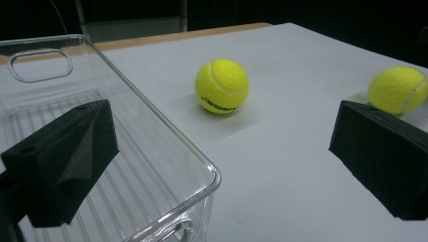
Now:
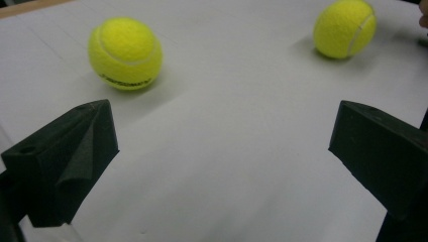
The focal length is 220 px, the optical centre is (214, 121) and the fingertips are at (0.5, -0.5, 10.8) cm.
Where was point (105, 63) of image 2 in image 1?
[212, 89]
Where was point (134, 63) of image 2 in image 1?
[233, 93]
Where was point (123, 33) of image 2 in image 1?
[229, 70]
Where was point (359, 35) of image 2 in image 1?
[414, 96]
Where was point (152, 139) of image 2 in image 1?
[239, 154]
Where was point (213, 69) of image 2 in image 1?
[281, 107]
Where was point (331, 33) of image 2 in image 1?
[387, 92]
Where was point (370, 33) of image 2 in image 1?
[424, 96]
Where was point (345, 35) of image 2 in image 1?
[401, 95]
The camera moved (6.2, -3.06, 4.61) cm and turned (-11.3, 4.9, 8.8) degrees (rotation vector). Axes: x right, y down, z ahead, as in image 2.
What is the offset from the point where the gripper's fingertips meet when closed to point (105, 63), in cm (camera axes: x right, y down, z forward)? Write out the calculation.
Same point in image 1: (212, 89)
Lens distortion: small
Corrected for the turn = (212, 89) rotated by (11.3, -4.9, -8.8) degrees = (184, 45)
Parallax in x = 184 − 105 = 79 px
Pixels from centre = 184 − 214 = -30 px
Depth = (focal length × move right − pixels from centre × move ahead) / parallax = (220 × 6.2 − (-30) × 4.61) / 79 = (1364 − (-138.3)) / 79 = 1502.3 / 79 = 19.0 cm
Right of the camera = (x − centre x) × depth / focal length = (105 − 214) × 19.0 / 220 = -9.4 cm
Down from the camera = (y − centre y) × depth / focal length = (63 − 121) × 19.0 / 220 = -5.0 cm
From the fingertips = (right, down, depth) − fingertips = (-9.4, -5.0, 19.0) − (0.5, -0.5, 10.8) = (-9.9, -4.5, 8.2) cm
Between the fingers? no
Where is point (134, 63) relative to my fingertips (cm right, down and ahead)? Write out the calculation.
Same point in image 1: (233, 93)
Lens distortion: small
Corrected for the turn = (233, 93) rotated by (11.3, -4.9, -8.8) degrees = (206, 46)
Parallax in x = 206 − 134 = 72 px
Pixels from centre = 206 − 214 = -8 px
Depth = (focal length × move right − pixels from centre × move ahead) / parallax = (220 × 6.2 − (-8) × 4.61) / 72 = (1364 − (-36.88)) / 72 = 1400.88 / 72 = 19.5 cm
Right of the camera = (x − centre x) × depth / focal length = (134 − 214) × 19.5 / 220 = -7.1 cm
Down from the camera = (y − centre y) × depth / focal length = (63 − 121) × 19.5 / 220 = -5.1 cm
From the fingertips = (right, down, depth) − fingertips = (-7.1, -5.1, 19.5) − (0.5, -0.5, 10.8) = (-7.6, -4.6, 8.7) cm
Between the fingers? no
